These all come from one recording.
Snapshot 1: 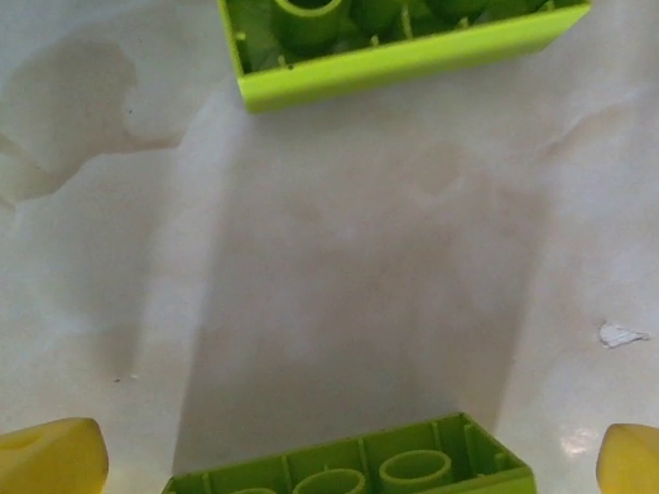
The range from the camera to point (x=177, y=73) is 10.4 cm.
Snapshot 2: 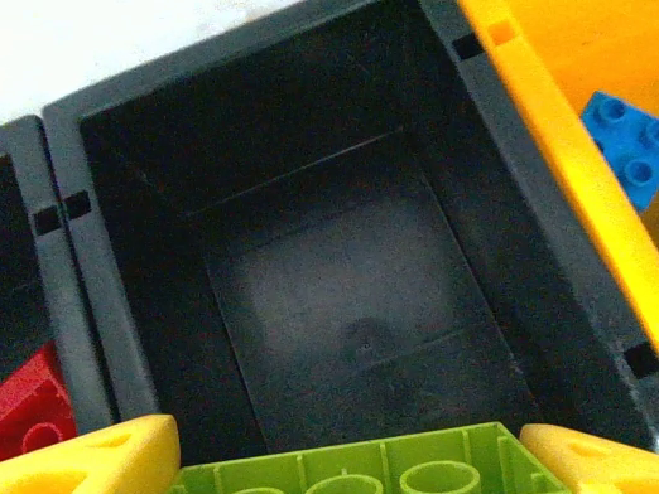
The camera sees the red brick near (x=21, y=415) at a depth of 15.7 cm.
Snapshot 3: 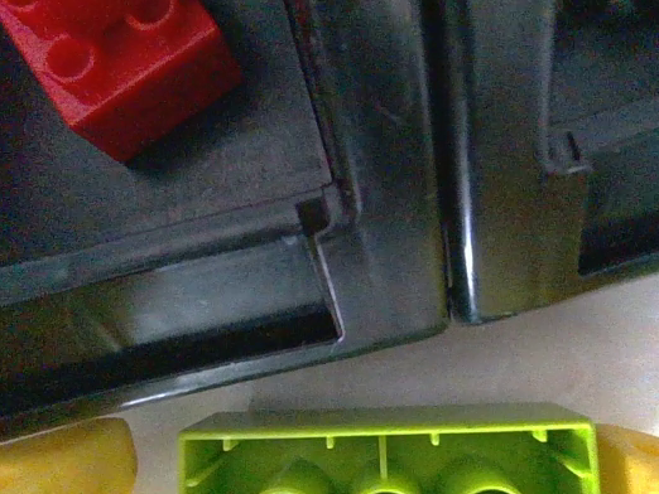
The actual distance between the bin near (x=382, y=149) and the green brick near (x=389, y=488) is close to 5.4 cm.
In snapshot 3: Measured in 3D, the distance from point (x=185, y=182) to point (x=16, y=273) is 4.8 cm.
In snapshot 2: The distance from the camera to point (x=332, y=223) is 20.3 cm.
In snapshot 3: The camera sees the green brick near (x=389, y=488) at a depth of 7.5 cm.
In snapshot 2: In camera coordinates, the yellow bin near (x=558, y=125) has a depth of 12.2 cm.
